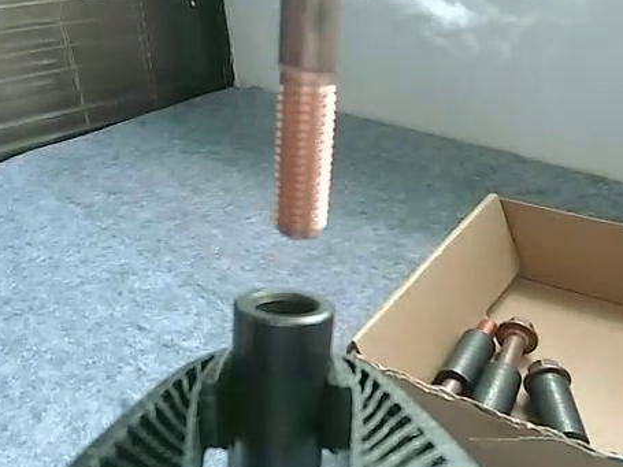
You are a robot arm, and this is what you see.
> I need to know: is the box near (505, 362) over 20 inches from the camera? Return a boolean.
False
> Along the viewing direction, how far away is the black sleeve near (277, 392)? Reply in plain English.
About 4.2 inches.
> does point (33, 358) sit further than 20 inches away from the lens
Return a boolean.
False
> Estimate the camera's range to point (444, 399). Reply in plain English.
Around 9.0 inches.
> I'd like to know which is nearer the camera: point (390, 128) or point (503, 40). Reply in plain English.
Point (503, 40), I think.
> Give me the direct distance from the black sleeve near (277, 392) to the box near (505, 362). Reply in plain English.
Straight line: 8.0 inches.
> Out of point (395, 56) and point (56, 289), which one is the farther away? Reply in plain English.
Point (395, 56) is more distant.
